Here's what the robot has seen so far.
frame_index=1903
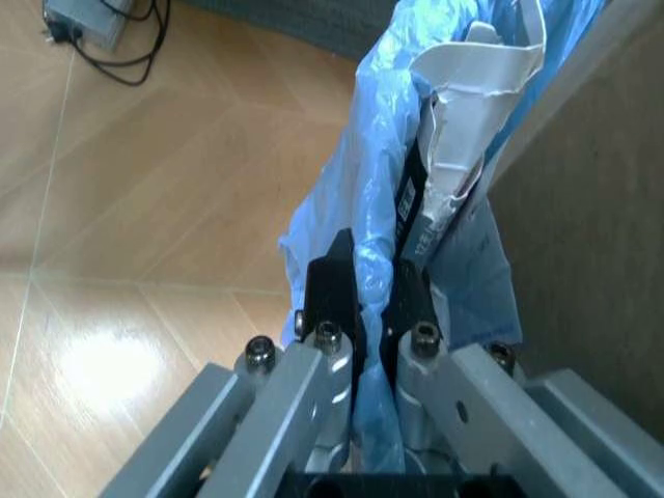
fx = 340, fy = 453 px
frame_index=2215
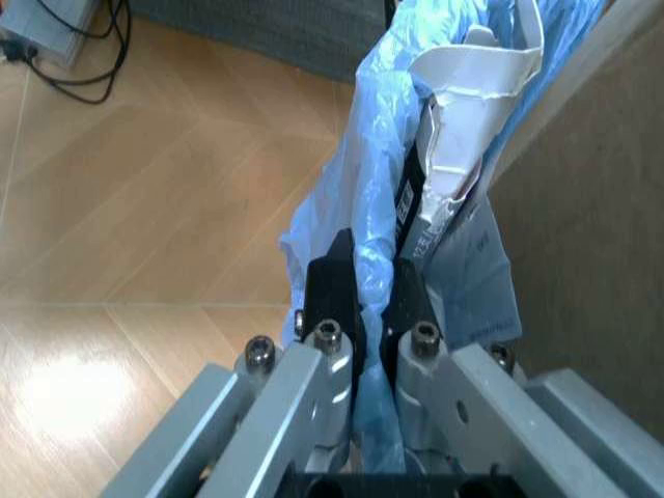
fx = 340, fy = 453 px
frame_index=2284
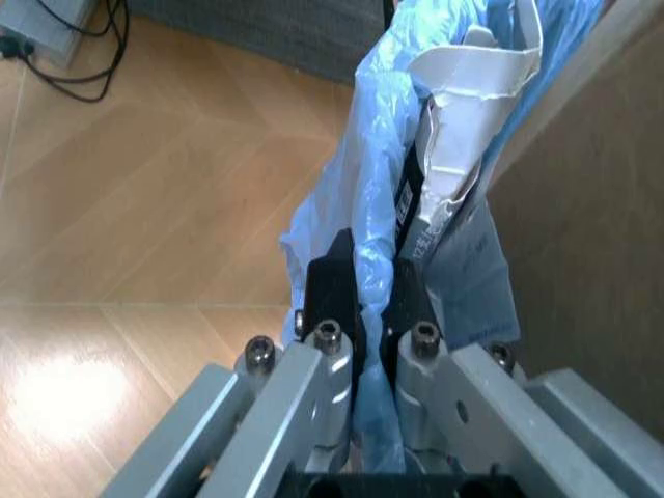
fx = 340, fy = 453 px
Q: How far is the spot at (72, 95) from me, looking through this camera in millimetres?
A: roughly 844 millimeters
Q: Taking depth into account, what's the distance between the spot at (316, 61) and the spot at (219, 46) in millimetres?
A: roughly 311 millimeters
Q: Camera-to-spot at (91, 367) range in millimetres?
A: roughly 731 millimeters
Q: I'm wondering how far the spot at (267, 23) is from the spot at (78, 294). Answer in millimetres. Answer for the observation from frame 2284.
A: roughly 744 millimeters
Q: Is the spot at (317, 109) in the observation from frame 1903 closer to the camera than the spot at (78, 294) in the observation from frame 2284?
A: no
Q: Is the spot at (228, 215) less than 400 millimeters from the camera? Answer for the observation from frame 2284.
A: no
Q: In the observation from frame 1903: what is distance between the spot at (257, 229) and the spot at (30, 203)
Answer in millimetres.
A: roughly 504 millimeters
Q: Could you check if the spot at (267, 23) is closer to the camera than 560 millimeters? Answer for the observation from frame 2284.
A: no
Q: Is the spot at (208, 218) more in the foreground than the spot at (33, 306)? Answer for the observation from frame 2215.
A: no
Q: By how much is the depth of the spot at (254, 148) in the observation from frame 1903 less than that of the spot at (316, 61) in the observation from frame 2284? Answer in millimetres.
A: 172 millimeters
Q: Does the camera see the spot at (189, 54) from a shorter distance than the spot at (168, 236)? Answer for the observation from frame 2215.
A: no
